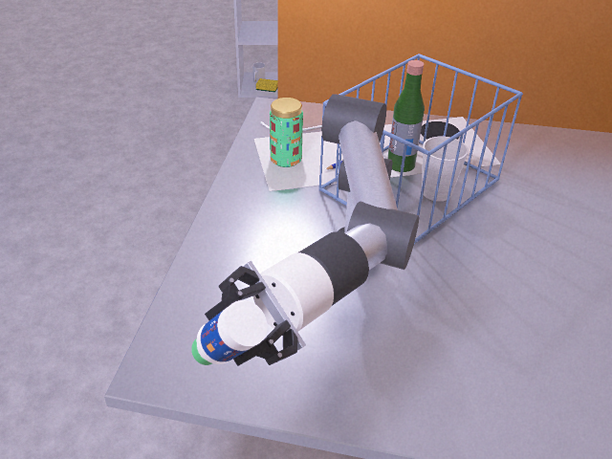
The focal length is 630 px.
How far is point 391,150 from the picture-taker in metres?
1.326

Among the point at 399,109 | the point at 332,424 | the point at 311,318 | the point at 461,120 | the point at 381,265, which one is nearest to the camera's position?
the point at 311,318

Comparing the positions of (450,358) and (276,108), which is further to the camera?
(276,108)

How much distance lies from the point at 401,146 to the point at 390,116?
0.242 m

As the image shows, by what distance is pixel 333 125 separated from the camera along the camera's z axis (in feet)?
2.781

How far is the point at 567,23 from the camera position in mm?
1641

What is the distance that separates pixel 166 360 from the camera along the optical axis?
3.115 feet

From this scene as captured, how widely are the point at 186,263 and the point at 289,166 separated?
1.146 feet

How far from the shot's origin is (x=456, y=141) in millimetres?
1246

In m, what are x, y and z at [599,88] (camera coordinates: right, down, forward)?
(0.781, -0.377, 1.734)

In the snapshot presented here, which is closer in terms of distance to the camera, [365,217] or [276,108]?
[365,217]

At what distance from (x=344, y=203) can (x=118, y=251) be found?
141.6 cm

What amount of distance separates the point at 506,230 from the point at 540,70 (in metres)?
0.723

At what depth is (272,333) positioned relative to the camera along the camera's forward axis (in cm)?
61.8

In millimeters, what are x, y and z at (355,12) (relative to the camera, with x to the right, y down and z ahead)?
(132, -586, 1715)

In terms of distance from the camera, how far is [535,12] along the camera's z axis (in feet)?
5.374

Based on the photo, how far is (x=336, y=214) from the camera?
123.0 cm
